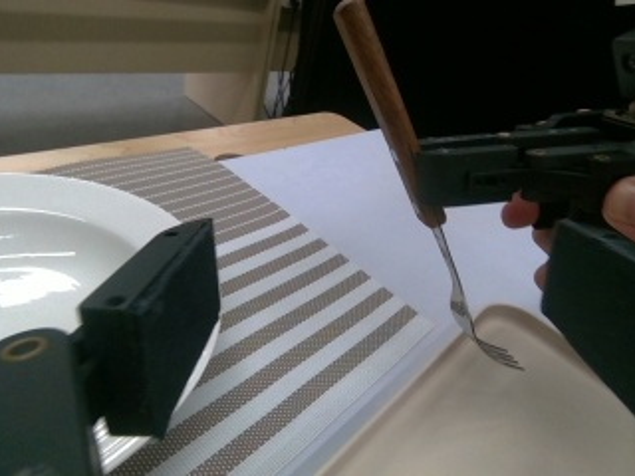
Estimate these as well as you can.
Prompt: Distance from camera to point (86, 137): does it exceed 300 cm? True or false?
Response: false

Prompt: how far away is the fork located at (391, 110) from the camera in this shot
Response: 17.1 cm

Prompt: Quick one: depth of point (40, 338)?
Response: 6.4 cm

